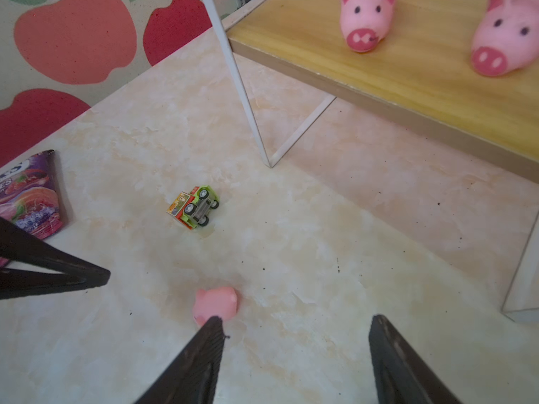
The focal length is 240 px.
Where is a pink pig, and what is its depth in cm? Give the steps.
Location: (367, 10)
Endpoints: (340, 20), (391, 20)
Apparent size = 391 - 340 = 51 px
Real size ≈ 3.0 cm
Distance from the camera = focal length · real size / apparent size = 240 · 3.0 / 51 = 14.1 cm
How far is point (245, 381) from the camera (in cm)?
21.5
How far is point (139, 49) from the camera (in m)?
0.509
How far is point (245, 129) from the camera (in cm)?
36.4
